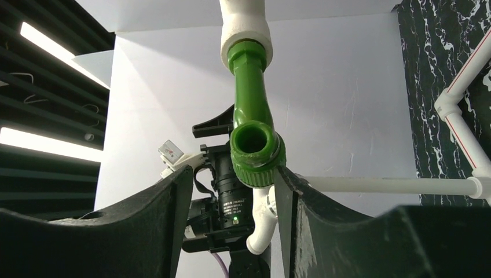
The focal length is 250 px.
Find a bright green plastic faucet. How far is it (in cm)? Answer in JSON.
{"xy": [251, 142], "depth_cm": 13.9}
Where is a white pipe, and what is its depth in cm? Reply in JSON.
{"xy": [258, 240], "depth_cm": 26.3}
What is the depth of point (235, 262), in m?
0.331
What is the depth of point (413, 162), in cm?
66.0
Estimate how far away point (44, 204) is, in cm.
194.8
